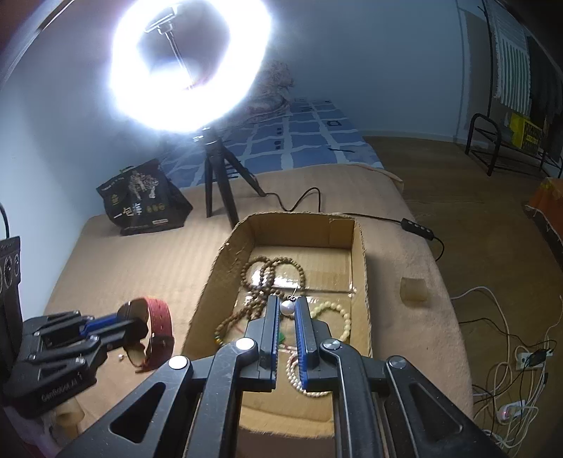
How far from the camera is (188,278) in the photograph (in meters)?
0.34

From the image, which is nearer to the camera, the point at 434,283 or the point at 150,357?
the point at 150,357

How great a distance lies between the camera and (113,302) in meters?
0.33

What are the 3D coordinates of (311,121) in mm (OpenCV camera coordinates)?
(127, -555, 857)

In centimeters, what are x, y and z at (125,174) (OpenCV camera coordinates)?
(-34.9, -15.7, 36.8)

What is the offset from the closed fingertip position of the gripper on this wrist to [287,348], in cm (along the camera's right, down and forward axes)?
(0.4, 8.5, 10.4)

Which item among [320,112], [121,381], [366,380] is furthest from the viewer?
[320,112]

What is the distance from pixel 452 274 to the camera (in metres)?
0.59

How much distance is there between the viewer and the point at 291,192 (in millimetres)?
454

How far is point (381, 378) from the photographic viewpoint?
62 millimetres

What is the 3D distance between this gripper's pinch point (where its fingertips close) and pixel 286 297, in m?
0.15

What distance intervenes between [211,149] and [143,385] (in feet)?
1.14

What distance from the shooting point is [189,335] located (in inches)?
7.95

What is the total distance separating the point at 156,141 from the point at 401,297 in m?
1.31

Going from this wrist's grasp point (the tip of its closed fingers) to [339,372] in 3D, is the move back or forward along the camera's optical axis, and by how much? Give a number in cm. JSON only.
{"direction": "back", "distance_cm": 6.5}

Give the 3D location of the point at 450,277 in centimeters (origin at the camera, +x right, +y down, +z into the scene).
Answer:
(58.9, 11.5, 58.9)

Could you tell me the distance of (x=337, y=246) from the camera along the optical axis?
319 mm

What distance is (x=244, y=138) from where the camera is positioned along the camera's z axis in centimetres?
81.0

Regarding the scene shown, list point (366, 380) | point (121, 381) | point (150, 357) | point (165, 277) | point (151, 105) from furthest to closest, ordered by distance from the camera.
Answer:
point (165, 277)
point (151, 105)
point (121, 381)
point (150, 357)
point (366, 380)

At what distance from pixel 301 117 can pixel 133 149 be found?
850mm

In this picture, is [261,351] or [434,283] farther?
[434,283]

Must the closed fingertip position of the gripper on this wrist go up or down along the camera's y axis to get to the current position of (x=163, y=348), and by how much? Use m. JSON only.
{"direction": "down", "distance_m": 0.031}

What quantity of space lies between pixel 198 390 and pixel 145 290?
1.160 ft

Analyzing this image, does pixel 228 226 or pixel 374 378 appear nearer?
pixel 374 378

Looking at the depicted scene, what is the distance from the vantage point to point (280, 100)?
0.88 m

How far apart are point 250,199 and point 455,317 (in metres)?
0.45

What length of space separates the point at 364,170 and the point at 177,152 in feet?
2.85
